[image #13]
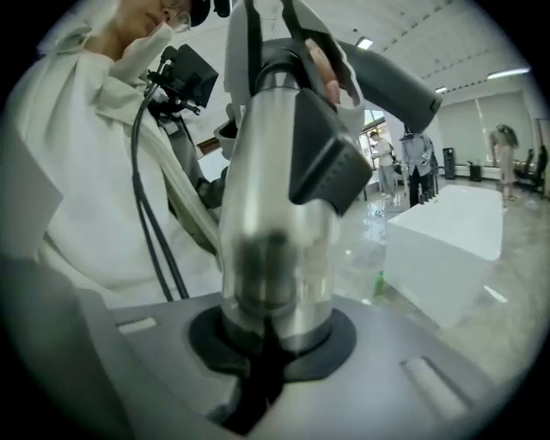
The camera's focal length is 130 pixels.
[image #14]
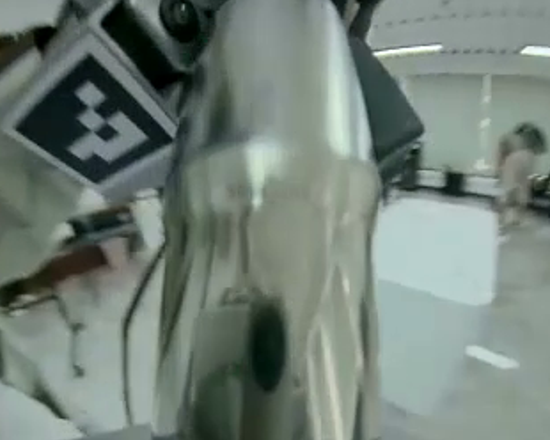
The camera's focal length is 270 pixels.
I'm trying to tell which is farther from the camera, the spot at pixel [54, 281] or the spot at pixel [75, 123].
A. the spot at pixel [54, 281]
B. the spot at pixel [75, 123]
A
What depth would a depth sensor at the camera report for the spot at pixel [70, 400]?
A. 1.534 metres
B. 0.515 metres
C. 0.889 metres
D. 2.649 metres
C
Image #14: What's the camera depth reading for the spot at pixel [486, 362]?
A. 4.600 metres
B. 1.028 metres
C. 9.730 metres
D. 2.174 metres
B
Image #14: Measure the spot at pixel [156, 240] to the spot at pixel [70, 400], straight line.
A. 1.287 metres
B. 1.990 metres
B
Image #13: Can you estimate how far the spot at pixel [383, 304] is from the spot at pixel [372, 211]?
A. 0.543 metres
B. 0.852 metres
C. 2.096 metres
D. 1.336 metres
C
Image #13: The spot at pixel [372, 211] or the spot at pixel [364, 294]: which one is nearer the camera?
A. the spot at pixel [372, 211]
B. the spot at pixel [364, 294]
B
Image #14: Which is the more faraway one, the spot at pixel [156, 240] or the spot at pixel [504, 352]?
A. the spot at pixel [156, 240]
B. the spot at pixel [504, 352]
A
